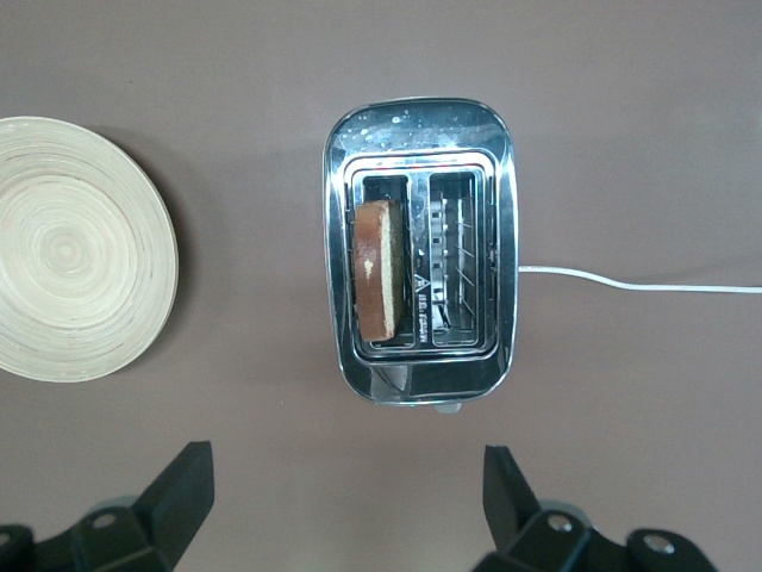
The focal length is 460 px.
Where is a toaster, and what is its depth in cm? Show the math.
Location: (430, 155)
Endpoints: (420, 98), (420, 404)
Apparent size = 404 - 98 = 306 px
True size: about 24.8 cm
Depth = focal length * true size / apparent size = 460 * 24.8 / 306 = 37.3 cm
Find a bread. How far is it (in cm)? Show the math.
Location: (379, 250)
Endpoints: (378, 200), (378, 340)
Apparent size = 340 - 200 = 140 px
True size: about 10.2 cm
Depth = focal length * true size / apparent size = 460 * 10.2 / 140 = 33.5 cm
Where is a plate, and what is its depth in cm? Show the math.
Location: (88, 244)
Endpoints: (89, 130), (89, 379)
Apparent size = 379 - 130 = 249 px
True size: about 29.0 cm
Depth = focal length * true size / apparent size = 460 * 29.0 / 249 = 53.6 cm
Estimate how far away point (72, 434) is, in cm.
60.0
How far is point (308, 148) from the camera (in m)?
0.53
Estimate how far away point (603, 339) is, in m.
0.57
